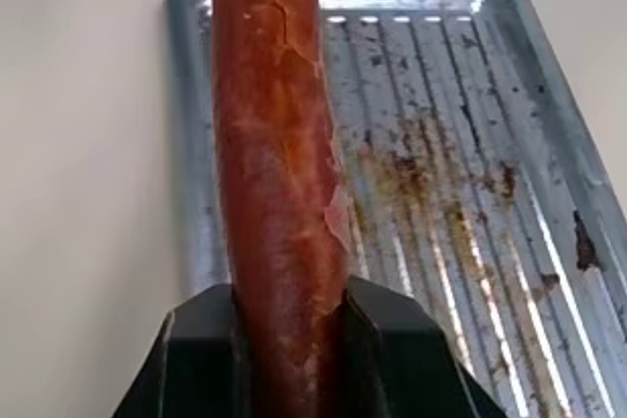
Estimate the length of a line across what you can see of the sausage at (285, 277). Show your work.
Actual span ≈ 1.2 cm
Edges: (235, 283), (348, 271)
Span in pixels = √((348 - 235)² + (283 - 271)²) = 114 px
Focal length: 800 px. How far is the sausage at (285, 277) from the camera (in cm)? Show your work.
Distance from the camera = focal length · actual span / span in pixels = 800 · 1.2 / 114 = 8.4 cm
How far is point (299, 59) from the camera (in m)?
0.101
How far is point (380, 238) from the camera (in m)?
0.243
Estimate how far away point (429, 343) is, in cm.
7.5
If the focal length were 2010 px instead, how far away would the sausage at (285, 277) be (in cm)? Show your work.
Distance from the camera = focal length · actual span / span in pixels = 2010 · 1.2 / 114 = 21.2 cm
